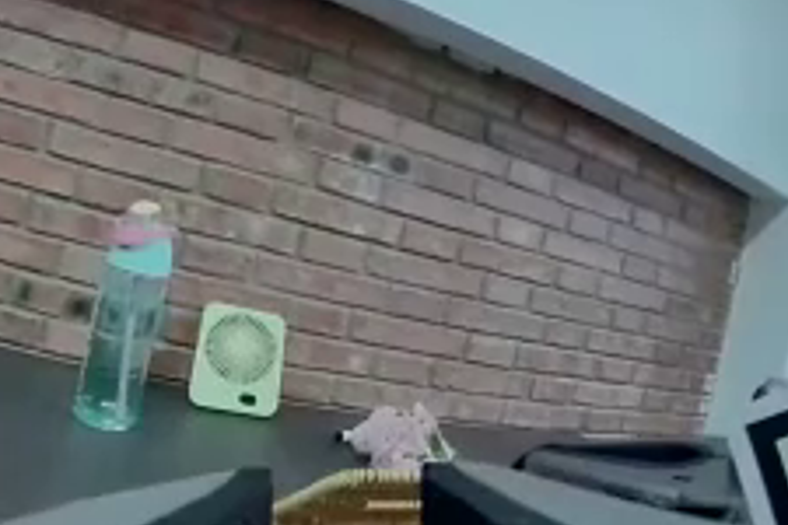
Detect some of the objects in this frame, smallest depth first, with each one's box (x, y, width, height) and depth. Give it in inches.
- clear water bottle: [74, 203, 101, 227]; 23.1 in
- pink plush toy: [343, 402, 109, 67]; 25.4 in
- light green fan: [189, 304, 98, 112]; 31.1 in

